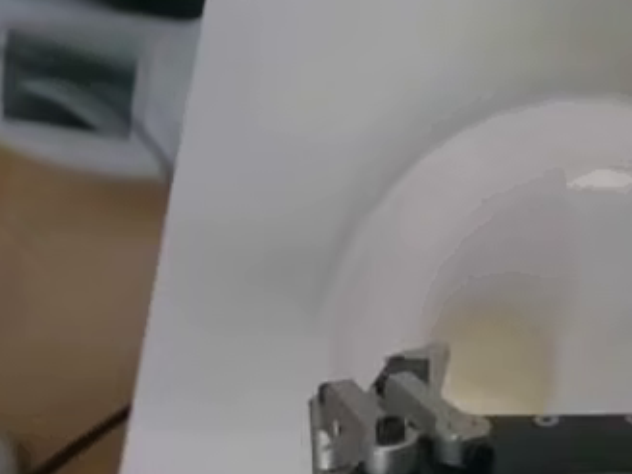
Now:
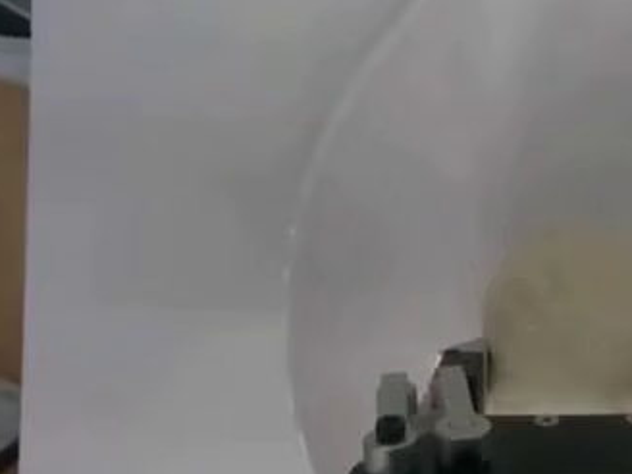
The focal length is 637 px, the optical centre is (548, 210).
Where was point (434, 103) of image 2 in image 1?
[418, 222]
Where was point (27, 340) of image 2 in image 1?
[145, 357]
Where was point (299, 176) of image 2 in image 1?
[330, 261]
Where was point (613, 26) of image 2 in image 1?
[528, 181]
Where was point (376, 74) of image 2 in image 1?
[385, 203]
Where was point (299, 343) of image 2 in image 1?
[321, 367]
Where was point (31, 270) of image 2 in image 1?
[154, 312]
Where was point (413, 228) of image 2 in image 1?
[399, 297]
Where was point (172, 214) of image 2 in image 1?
[248, 281]
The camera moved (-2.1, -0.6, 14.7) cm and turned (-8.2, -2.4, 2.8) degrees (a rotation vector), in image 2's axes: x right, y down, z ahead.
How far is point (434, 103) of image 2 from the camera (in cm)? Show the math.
Match in image 1: (418, 222)
Lens distortion: small
Without the rotation = (418, 222) rotated by (8.2, 2.4, -2.8) degrees = (443, 136)
Shift in y = 136 − 103 = 33 px
Pixels from centre = 136 − 210 = -74 px
Depth = (focal length × move down − pixels from centre × move ahead) / shift = (637 × (-0.6) − (-74) × 14.7) / 33 = (-382.2 − (-1087.8)) / 33 = 705.6 / 33 = 21.4 cm
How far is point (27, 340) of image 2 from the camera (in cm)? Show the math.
Match in image 1: (145, 357)
Lens distortion: too large to triangulate
Estimated depth ≈ 22.7 cm
